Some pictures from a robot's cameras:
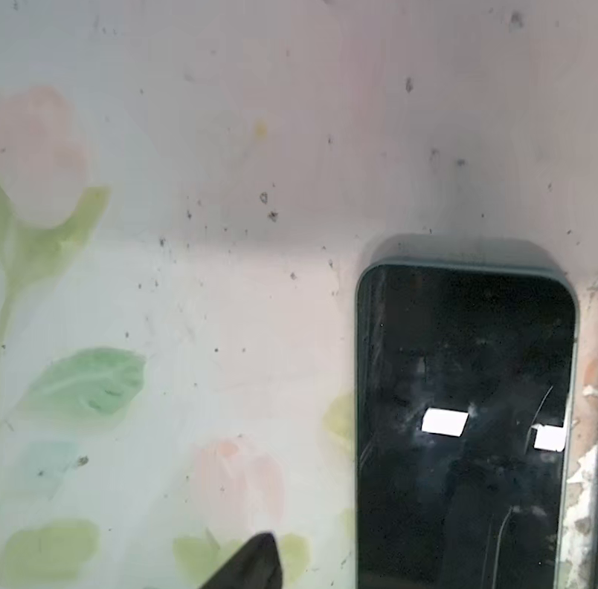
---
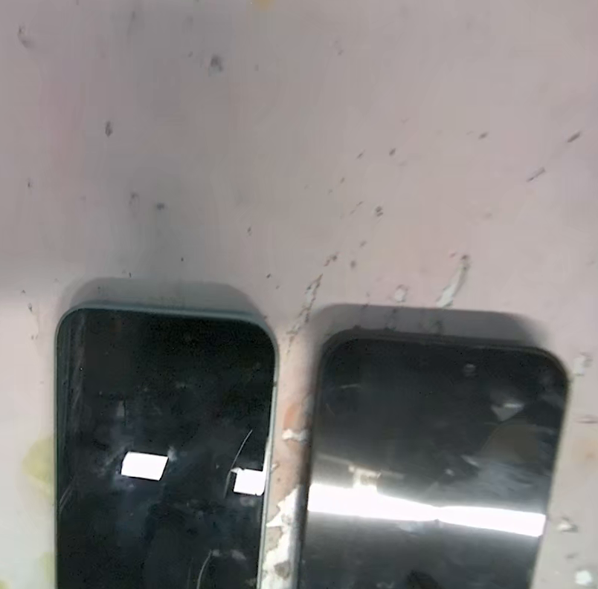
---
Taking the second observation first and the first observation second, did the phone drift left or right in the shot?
right
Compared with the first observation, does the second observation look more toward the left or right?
right
